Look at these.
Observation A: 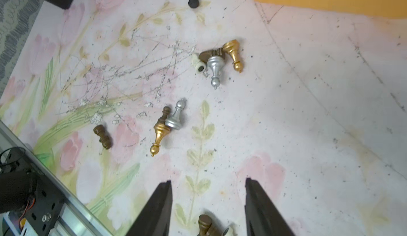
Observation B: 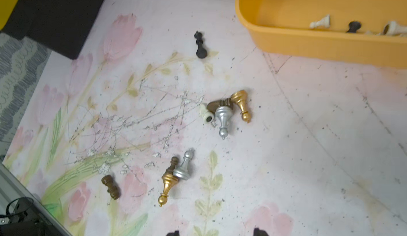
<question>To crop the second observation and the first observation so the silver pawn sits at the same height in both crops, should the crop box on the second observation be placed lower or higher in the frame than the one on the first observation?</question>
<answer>Lower.</answer>
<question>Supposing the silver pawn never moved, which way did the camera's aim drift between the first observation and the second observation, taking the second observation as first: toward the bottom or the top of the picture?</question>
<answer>The bottom.</answer>
